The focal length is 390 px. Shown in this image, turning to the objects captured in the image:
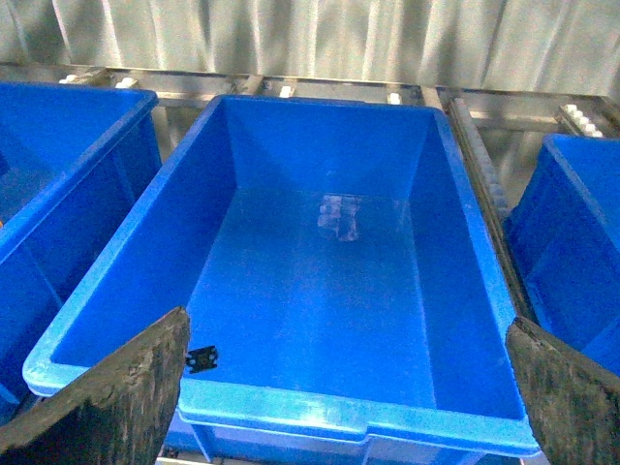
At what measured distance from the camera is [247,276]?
1.825 ft

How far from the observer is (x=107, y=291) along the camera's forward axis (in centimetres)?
32.3

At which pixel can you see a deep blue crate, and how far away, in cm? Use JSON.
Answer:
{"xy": [280, 407], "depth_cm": 23.1}

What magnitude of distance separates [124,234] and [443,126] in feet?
1.561

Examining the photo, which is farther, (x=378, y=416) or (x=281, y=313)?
(x=281, y=313)

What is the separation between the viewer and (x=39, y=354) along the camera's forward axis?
0.854 ft

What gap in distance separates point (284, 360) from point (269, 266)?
160 millimetres

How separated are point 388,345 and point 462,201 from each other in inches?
7.59

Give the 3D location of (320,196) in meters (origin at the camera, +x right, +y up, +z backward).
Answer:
(0.020, 0.078, -0.720)

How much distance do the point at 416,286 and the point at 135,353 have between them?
1.668ft

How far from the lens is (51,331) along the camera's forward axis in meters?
0.275

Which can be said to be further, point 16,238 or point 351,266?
point 351,266

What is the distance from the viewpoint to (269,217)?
2.185ft

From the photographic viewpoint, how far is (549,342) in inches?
3.32

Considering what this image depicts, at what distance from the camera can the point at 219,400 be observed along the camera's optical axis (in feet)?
0.774

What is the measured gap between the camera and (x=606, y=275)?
1.262 feet

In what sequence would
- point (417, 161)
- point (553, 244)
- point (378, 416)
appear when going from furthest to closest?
point (417, 161), point (553, 244), point (378, 416)

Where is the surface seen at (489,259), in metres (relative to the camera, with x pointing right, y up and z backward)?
(0.166, -0.020, -0.356)
